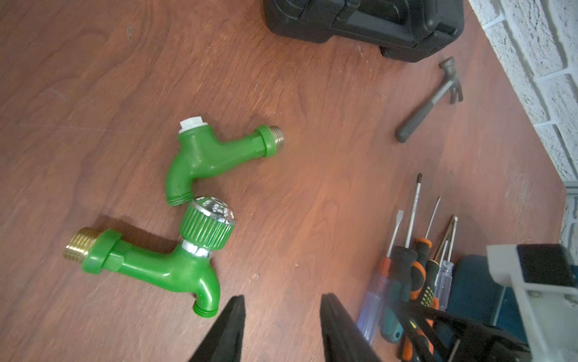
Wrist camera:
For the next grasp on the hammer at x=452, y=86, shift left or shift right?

right

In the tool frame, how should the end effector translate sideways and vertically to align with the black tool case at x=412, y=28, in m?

right 0.142 meters, up 0.130 meters

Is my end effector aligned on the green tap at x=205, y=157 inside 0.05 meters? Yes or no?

no

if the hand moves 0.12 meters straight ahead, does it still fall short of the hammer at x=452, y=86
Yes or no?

yes

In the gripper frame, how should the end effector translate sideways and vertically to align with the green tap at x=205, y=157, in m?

left 0.063 meters, up 0.033 meters

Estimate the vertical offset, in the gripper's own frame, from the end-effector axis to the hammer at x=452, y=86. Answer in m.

up 0.071 meters

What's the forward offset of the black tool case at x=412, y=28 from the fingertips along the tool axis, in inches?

roughly 8.3 inches

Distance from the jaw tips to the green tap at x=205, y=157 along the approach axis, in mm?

roughly 88 millimeters

